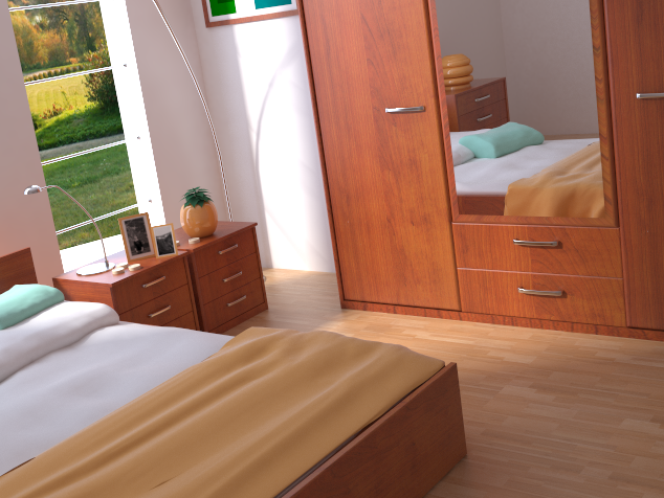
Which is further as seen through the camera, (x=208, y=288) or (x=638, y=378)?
(x=208, y=288)

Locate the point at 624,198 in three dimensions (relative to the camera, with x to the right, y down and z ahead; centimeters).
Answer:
(105, -18, 337)

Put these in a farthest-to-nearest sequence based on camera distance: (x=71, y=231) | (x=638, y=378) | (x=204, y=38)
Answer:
(x=71, y=231)
(x=204, y=38)
(x=638, y=378)

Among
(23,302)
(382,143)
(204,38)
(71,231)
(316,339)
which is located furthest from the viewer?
(71,231)

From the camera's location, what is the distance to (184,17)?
485 cm

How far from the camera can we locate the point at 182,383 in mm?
2745

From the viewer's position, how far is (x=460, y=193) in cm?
374

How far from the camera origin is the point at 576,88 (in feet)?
11.0

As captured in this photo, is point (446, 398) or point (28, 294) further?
point (28, 294)

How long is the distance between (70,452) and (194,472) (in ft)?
1.25

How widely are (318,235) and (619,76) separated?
1989 millimetres

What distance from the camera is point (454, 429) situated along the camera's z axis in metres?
2.76

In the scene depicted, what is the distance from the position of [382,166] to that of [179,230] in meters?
1.07

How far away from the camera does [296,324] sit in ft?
13.6

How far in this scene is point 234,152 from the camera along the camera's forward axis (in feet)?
16.5

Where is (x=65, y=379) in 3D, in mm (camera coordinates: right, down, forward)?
(-859, 420, 2975)

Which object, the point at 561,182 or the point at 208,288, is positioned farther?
the point at 208,288

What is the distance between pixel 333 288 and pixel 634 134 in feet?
5.86

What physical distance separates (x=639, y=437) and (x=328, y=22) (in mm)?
2065

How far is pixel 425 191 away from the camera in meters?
3.84

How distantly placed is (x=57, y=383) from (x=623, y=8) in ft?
7.40

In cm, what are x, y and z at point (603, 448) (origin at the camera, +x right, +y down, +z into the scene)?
(79, 58, 277)

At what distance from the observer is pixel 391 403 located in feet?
8.32
